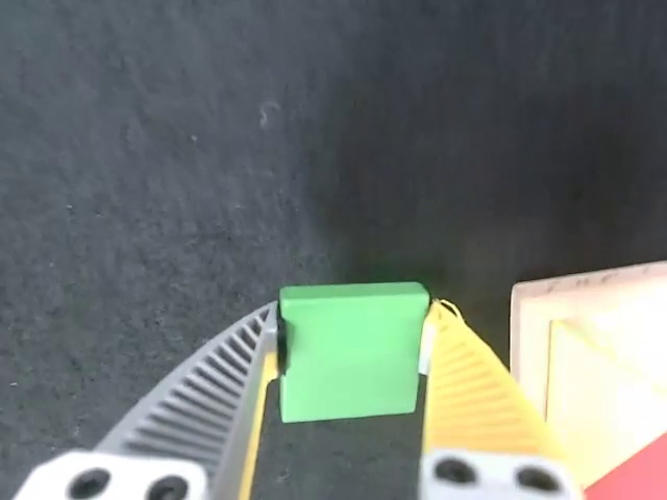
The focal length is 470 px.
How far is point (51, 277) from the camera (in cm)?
14.3
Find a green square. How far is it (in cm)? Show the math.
Location: (352, 352)
Endpoints: (286, 353), (419, 351)
Apparent span = sqrt((419 - 286)^2 + (353 - 351)^2) = 133 px
Real span ≈ 3.6 cm
Distance = focal length * real span / apparent span = 470 * 3.6 / 133 = 12.7 cm
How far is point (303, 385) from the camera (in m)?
0.129
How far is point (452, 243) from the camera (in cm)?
13.8
